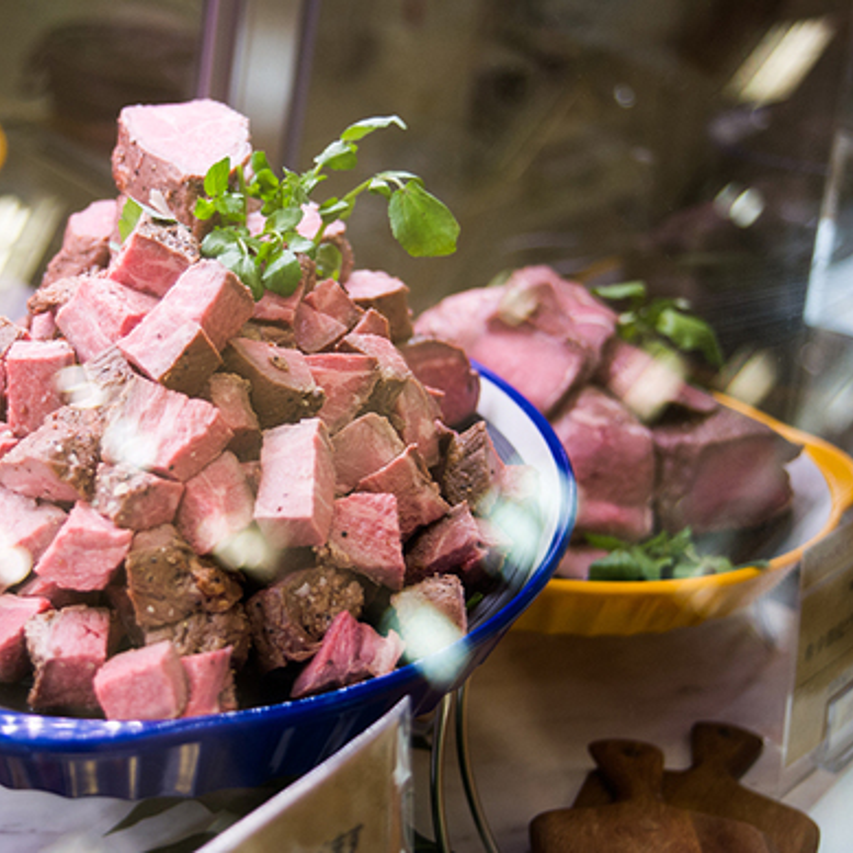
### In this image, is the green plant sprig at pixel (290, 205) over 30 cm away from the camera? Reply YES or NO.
YES

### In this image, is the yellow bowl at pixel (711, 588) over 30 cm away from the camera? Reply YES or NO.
YES

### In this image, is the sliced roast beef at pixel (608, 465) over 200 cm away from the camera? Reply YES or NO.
NO

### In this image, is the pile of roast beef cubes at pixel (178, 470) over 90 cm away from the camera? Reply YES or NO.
NO

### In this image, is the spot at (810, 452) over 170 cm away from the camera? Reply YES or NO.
NO

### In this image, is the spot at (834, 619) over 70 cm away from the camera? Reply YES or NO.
NO

